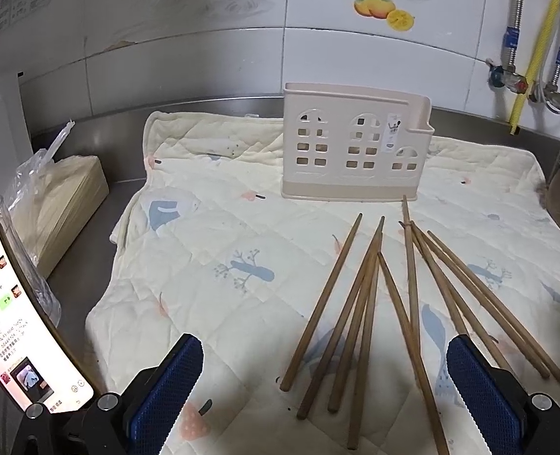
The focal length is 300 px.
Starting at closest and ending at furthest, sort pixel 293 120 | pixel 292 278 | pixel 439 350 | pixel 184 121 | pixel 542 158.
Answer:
pixel 439 350
pixel 292 278
pixel 293 120
pixel 184 121
pixel 542 158

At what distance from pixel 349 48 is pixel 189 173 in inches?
12.04

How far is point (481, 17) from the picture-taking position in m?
0.342

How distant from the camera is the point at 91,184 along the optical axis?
1.291ft

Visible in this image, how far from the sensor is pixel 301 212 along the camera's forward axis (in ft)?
1.227

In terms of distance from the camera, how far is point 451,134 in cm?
45.8

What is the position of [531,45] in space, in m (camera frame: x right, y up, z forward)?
(0.455, 0.373, 0.348)

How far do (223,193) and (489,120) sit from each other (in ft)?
1.594

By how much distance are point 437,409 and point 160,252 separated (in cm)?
30.2

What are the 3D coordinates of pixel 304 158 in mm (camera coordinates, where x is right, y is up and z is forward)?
(29, 85, 369)

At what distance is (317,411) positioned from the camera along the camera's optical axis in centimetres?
17.9

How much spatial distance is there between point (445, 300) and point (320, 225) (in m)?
0.165

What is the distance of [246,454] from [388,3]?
561 millimetres

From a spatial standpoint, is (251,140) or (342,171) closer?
(342,171)

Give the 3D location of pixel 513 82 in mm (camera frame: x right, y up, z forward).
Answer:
(374, 257, 351)

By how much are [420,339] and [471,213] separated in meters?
0.254

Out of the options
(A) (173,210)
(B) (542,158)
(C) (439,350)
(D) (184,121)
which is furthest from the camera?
(B) (542,158)

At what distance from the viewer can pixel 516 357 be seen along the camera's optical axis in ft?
0.622

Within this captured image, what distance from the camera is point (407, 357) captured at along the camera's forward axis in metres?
0.210

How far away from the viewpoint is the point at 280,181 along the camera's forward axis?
43.2cm

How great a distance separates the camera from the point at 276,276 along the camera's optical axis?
28.7 centimetres

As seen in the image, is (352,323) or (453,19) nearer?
(352,323)

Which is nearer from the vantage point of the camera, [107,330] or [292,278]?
[107,330]
